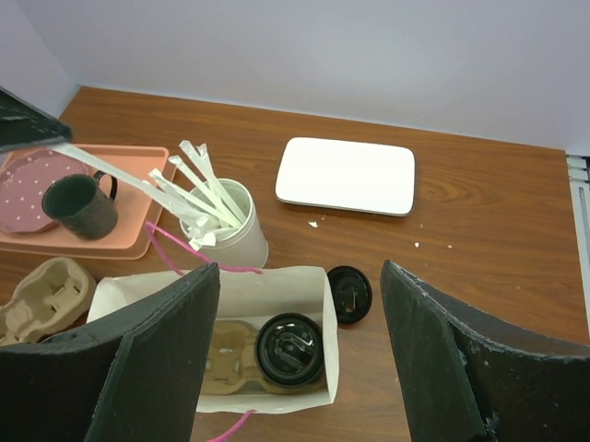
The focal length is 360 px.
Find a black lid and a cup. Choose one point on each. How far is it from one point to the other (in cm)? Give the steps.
Black lid: at (348, 284), depth: about 58.0 cm
Cup: at (75, 202), depth: about 62.2 cm
Difference across the image: about 48.7 cm
Depth difference = 62.2 - 58.0 = 4.2 cm
Distance = sqrt(difference across the image^2 + depth difference^2) = sqrt(48.7^2 + 4.2^2) = 48.9 cm
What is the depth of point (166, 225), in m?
0.68
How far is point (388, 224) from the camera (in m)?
0.66
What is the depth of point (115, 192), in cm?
68.2
